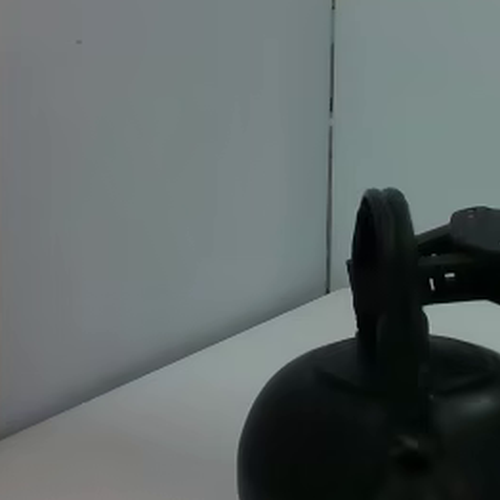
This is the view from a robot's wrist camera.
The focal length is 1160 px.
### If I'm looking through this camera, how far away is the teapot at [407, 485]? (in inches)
It's about 16.1 inches away.

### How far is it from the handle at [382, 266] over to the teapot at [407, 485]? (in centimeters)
Around 7.9 centimeters.

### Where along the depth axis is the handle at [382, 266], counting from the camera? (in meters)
0.428 meters.

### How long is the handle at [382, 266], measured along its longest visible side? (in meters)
It's about 0.075 meters long.

